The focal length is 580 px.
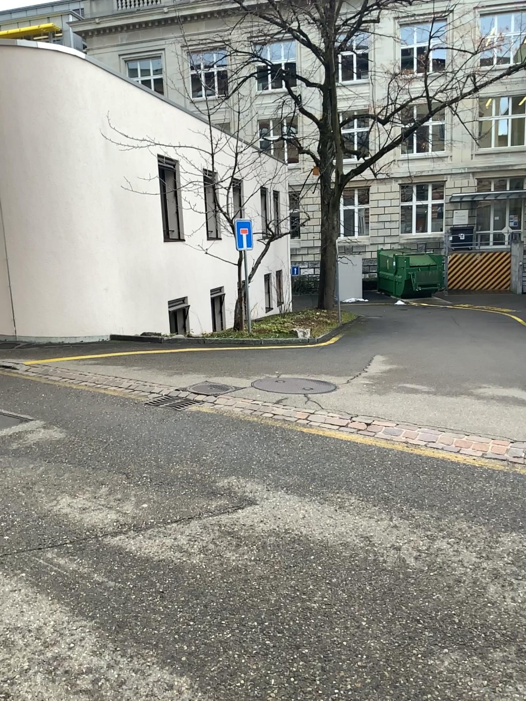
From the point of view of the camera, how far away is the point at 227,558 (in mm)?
2893

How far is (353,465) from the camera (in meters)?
4.11

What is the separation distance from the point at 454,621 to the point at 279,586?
0.76 metres

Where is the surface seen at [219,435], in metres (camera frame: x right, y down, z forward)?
(-0.35, 0.75, 4.75)

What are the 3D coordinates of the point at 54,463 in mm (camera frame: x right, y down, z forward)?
(-1447, 839, 4078)

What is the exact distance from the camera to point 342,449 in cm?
443

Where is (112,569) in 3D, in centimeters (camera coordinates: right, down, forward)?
(-72, 108, 279)

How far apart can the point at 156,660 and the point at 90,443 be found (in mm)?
2486

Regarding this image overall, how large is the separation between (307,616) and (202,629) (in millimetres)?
438

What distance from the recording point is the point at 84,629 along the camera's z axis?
93.0 inches

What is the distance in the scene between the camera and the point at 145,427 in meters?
4.92

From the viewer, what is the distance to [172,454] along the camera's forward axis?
430 cm

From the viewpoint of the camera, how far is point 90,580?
2.70 meters

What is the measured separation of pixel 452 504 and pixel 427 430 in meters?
1.38

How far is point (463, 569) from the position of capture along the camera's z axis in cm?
280

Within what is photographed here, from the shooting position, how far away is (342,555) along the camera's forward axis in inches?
115

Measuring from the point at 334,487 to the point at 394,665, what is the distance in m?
1.58
